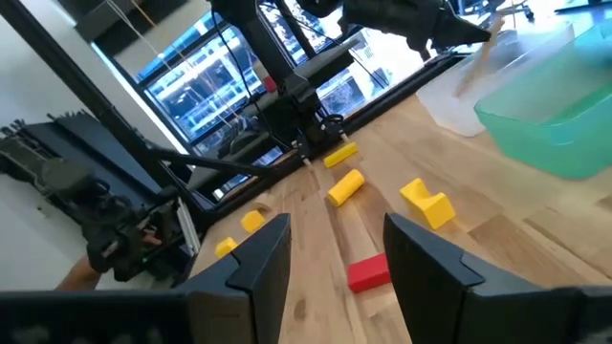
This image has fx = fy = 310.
fingertips to the red block at (368, 271): Right: 4.7 centimetres, down: 15.3 centimetres, forward: 17.0 centimetres
